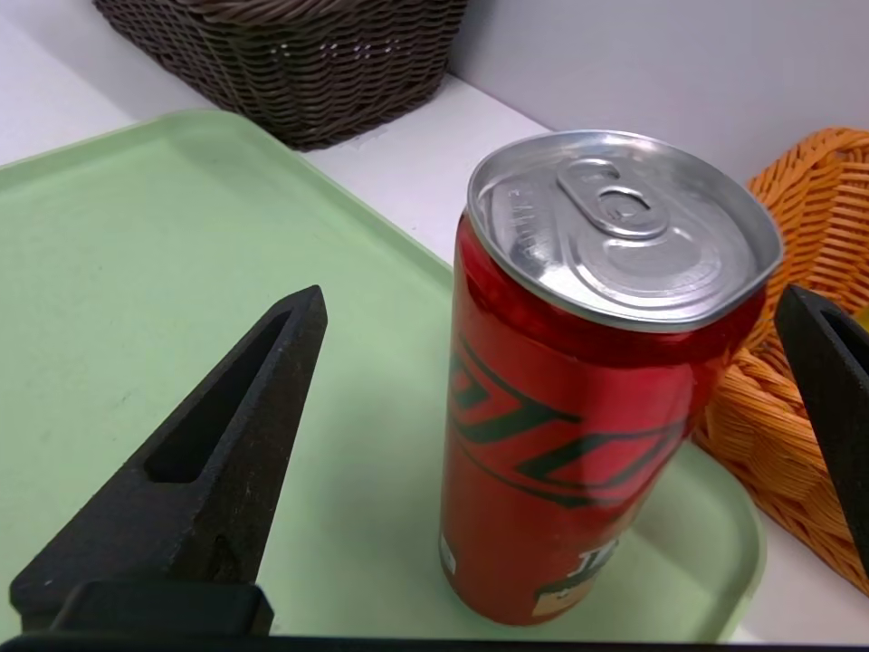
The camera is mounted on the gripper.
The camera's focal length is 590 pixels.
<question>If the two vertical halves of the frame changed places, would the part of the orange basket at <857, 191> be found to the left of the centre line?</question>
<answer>yes</answer>
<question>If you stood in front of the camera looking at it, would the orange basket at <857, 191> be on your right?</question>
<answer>no</answer>
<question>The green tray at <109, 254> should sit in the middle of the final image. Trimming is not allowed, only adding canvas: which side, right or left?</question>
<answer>left</answer>
